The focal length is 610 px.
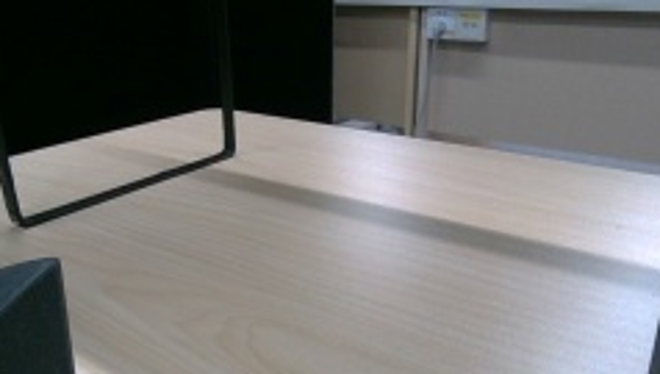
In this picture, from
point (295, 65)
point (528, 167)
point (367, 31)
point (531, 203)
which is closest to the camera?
point (531, 203)

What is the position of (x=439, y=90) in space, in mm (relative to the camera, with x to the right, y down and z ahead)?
(342, -302, 1946)

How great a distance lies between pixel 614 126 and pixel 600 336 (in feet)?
4.91

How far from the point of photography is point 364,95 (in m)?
2.15

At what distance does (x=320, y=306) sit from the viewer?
284mm

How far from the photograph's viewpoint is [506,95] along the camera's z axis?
1797mm

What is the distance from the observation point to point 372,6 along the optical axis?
2.04 meters

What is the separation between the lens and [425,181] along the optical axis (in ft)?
1.50

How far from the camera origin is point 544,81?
5.610 feet

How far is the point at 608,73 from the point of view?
1587mm

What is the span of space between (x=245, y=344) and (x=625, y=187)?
32.0cm

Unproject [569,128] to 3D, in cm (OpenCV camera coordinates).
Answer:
(65.3, -15.6, 169.1)

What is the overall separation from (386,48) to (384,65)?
0.180ft

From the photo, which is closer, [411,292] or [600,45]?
[411,292]

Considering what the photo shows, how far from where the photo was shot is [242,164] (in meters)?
0.49

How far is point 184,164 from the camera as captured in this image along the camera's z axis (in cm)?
48.3

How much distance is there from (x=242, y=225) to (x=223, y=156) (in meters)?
0.14

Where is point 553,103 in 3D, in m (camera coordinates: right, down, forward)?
(0.612, -0.226, 1.708)

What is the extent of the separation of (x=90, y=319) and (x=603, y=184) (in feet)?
1.19

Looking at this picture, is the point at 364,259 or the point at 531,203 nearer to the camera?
the point at 364,259

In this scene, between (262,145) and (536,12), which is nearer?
(262,145)

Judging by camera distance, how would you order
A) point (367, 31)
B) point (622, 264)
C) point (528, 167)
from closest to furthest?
point (622, 264), point (528, 167), point (367, 31)

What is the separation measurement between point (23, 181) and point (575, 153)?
5.044 feet
